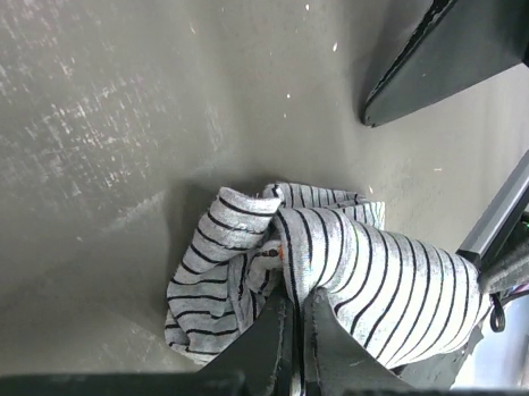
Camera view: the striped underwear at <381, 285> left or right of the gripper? right
